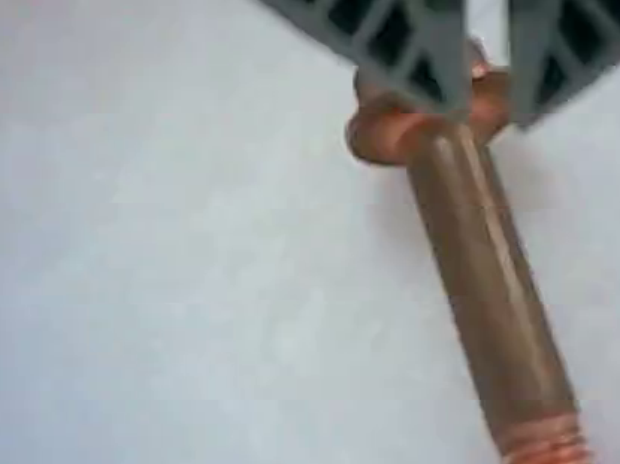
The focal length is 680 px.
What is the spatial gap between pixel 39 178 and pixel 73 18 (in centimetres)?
3.8

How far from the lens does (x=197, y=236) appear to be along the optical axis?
0.172 metres

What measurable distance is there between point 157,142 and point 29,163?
0.031 metres

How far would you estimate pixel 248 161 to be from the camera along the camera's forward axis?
0.548 feet

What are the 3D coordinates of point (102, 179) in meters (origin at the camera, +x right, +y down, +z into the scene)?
(-0.051, -0.013, 0.163)

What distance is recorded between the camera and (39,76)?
0.504ft

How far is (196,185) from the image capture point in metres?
0.167

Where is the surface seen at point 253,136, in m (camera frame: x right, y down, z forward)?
(-0.014, -0.023, 0.165)

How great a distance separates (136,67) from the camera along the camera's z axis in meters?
0.156

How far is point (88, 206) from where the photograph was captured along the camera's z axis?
165mm

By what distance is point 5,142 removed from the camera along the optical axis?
158 millimetres

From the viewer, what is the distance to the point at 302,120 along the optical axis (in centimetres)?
16.5
